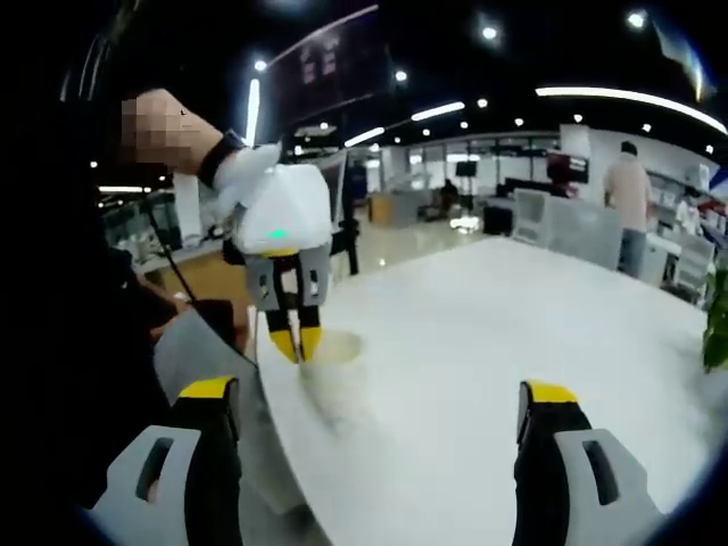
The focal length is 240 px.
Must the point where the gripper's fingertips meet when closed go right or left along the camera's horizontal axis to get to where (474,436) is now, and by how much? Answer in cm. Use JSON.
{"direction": "right", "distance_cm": 11.4}

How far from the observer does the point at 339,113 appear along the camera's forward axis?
595 millimetres

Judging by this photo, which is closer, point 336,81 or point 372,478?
point 372,478

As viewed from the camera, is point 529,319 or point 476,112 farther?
point 476,112

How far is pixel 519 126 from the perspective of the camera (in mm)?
4107

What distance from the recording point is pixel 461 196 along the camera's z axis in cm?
560.9

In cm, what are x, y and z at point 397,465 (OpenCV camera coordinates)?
(2.5, 21.6, 21.4)

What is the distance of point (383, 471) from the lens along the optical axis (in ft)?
0.683

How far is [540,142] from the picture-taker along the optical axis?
3.973 metres

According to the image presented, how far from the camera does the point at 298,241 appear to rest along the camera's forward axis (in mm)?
150

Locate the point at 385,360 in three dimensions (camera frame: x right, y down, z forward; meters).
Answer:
(0.016, 0.143, 0.400)

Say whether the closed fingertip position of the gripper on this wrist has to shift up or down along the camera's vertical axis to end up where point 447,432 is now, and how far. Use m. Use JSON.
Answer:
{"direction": "down", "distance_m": 0.142}

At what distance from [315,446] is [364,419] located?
0.077 metres

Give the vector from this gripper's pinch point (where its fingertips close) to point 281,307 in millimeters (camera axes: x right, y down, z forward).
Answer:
(-102, -26, 93)

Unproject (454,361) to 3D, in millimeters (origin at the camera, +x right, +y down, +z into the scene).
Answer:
(134, 142, 378)

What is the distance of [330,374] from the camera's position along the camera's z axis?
37.1cm

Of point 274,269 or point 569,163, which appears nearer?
point 274,269

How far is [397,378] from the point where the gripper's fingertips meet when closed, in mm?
252

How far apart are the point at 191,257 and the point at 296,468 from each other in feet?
6.038

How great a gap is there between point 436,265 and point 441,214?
5378 mm

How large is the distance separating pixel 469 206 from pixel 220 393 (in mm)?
6230

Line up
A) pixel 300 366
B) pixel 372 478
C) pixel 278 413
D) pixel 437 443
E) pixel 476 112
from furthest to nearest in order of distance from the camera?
pixel 476 112, pixel 300 366, pixel 278 413, pixel 437 443, pixel 372 478

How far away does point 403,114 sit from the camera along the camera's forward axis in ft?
14.729

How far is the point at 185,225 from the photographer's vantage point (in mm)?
5257

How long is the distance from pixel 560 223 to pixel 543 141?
5140mm

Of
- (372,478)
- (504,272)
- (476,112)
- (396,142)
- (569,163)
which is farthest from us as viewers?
(396,142)

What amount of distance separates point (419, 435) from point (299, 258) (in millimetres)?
252
